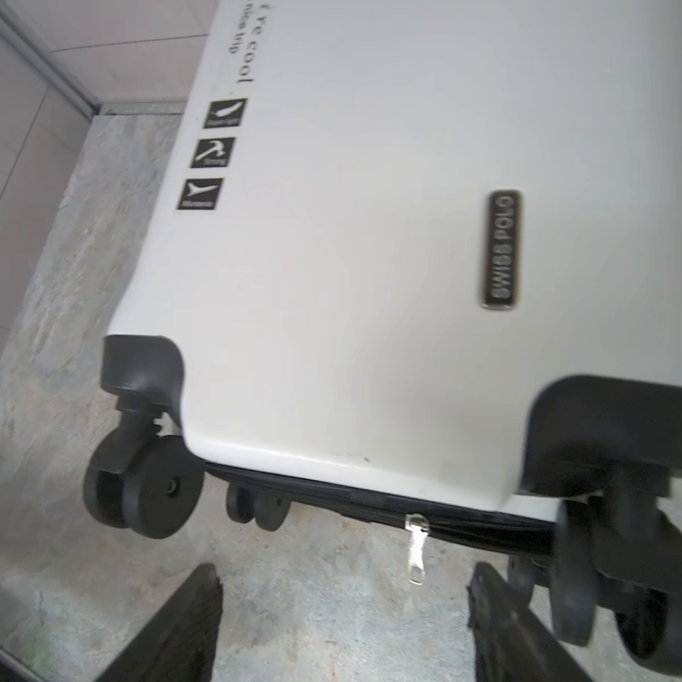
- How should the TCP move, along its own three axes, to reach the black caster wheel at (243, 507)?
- Left: 0.083 m / down: 0.186 m / forward: 0.206 m
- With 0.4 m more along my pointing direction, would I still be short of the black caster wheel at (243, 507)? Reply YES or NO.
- NO
